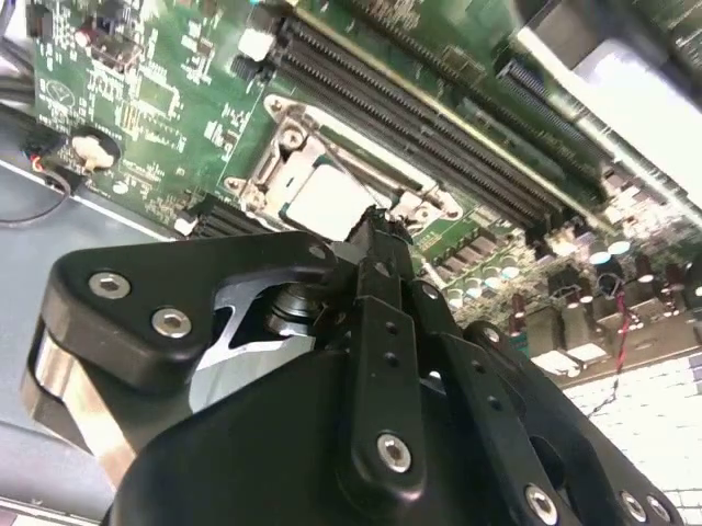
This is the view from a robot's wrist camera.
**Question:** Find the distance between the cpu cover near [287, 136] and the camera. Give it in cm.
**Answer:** 18.1 centimeters

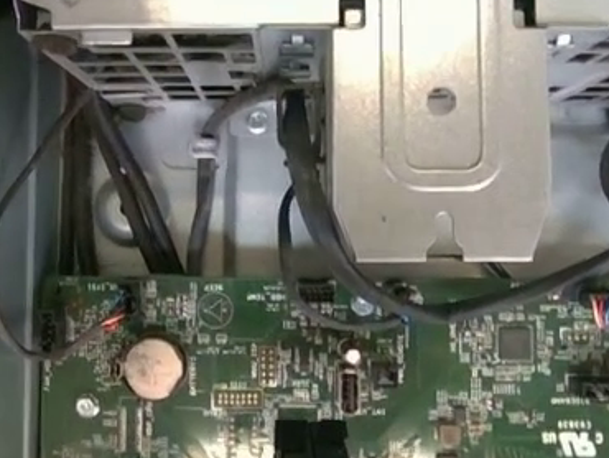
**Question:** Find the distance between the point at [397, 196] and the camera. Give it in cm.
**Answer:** 14.5 centimeters

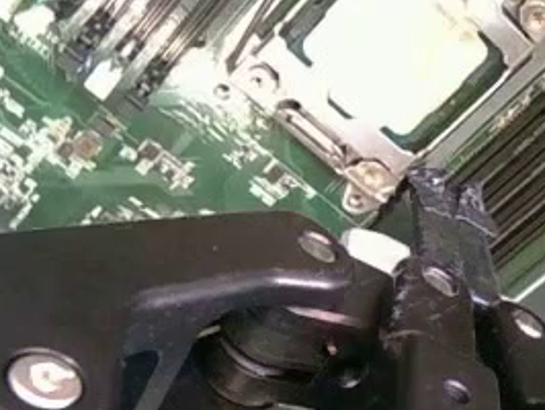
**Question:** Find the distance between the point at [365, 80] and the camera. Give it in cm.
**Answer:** 24.3 centimeters

